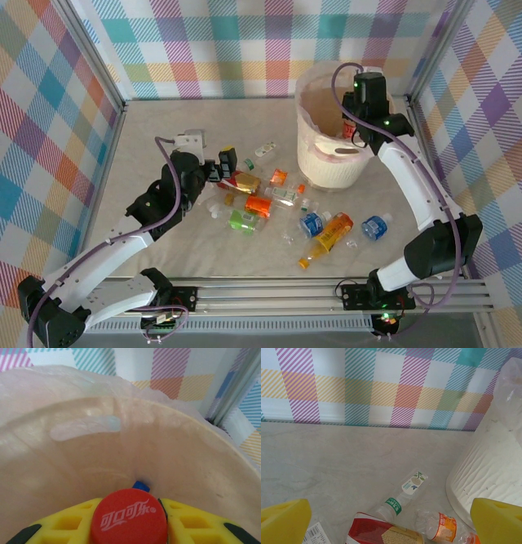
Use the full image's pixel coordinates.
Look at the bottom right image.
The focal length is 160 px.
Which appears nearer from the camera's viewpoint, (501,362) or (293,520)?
(293,520)

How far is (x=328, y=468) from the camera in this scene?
44.2 centimetres

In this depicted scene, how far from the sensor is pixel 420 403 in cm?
60.5

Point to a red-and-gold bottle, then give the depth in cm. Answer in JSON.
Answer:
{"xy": [379, 531], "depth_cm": 28.8}

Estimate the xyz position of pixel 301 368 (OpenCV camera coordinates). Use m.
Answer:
(-0.251, -0.223, 0.454)

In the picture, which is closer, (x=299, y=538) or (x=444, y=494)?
(x=299, y=538)

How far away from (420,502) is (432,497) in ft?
0.141

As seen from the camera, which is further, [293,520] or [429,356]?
[429,356]

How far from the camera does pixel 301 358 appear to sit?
1.429 feet

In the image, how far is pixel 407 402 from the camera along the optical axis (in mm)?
592

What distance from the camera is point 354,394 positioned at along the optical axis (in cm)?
53.6

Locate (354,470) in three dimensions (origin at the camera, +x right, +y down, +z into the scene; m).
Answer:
(-0.099, 0.067, 0.453)

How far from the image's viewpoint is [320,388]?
1.648 ft

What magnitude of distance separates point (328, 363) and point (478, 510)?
20.17 inches

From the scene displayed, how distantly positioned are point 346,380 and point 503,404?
0.425 m

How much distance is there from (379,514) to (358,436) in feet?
0.980

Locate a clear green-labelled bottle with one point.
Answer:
(401, 499)

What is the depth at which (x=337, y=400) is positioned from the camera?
0.539 meters

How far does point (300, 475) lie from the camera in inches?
16.13
